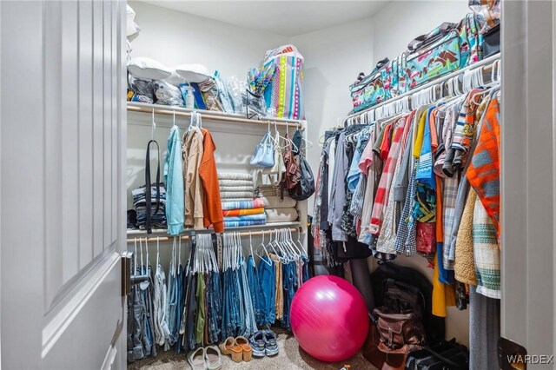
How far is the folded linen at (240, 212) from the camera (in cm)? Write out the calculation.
Endpoints: (222, 213), (264, 211)
Real size ≈ 36.9 cm
Size in pixels = √((264 - 222)² + (213 - 211)²) = 42 px
Focal length ≈ 260 px
Depth = focal length × real size / size in pixels = 260 × 36.9 / 42 = 228.4 cm
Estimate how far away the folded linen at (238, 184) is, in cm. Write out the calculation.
Endpoints: (219, 183), (253, 183)
Real size ≈ 31.2 cm
Size in pixels = 253 - 219 = 34 px
Depth = focal length × real size / size in pixels = 260 × 31.2 / 34 = 238.6 cm
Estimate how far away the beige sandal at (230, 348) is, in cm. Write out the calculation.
Endpoints: (226, 338), (241, 361)
Real size ≈ 21.1 cm
Size in pixels = √((241 - 226)² + (361 - 338)²) = 27 px
Depth = focal length × real size / size in pixels = 260 × 21.1 / 27 = 203.2 cm
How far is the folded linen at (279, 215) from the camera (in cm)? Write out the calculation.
Endpoints: (266, 216), (298, 214)
Real size ≈ 31.4 cm
Size in pixels = √((298 - 266)² + (216 - 214)²) = 32 px
Depth = focal length × real size / size in pixels = 260 × 31.4 / 32 = 255.1 cm
